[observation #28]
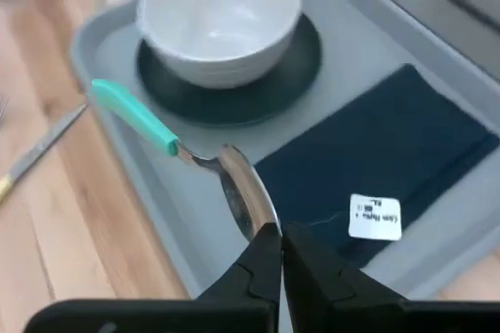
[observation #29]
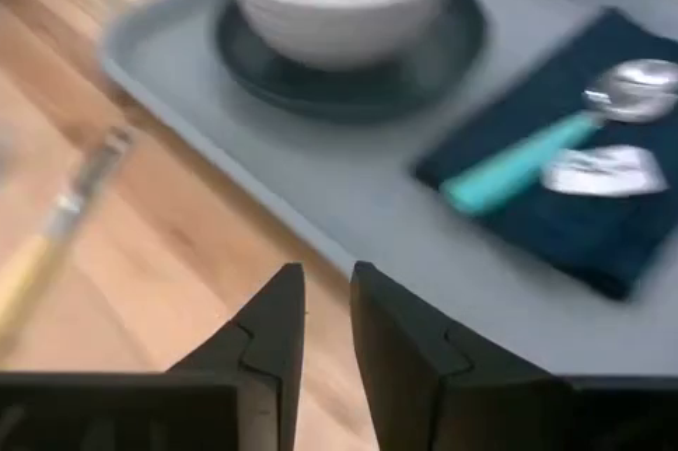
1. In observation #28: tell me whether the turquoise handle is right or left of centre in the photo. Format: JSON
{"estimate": "left"}
